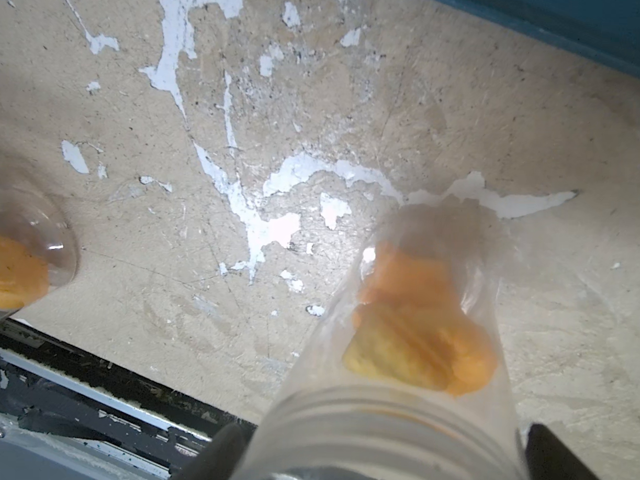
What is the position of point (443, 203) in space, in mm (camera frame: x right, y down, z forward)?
(57, -15, 153)

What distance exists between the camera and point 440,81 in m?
0.138

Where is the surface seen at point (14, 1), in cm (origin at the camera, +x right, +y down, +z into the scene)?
(-13.6, -10.2, 19.2)

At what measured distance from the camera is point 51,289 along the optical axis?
235 millimetres

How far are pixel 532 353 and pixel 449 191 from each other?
9.0cm

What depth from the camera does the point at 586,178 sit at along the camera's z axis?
129 mm

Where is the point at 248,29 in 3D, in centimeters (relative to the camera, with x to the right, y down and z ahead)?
(-2.8, -8.3, 15.8)

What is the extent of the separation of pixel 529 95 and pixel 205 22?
139 mm

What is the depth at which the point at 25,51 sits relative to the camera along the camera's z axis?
0.655 ft

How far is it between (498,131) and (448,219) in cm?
4.1

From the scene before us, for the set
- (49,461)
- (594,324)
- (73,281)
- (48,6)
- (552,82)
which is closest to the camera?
(552,82)

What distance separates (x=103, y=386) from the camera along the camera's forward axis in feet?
0.910

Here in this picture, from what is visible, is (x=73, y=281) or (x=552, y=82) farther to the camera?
(x=73, y=281)

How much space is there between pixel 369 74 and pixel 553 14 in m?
0.071

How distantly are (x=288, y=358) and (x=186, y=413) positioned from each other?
0.098 meters

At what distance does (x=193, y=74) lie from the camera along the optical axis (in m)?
0.174

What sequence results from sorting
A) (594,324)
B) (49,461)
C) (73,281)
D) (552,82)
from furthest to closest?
(49,461), (73,281), (594,324), (552,82)

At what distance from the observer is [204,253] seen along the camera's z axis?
0.678 feet

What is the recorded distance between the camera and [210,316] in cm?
22.1

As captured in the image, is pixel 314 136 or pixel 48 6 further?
pixel 48 6

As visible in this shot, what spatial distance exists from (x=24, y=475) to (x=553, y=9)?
0.474 m

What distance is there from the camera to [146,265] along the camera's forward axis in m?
0.223

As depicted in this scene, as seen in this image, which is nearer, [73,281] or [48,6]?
[48,6]
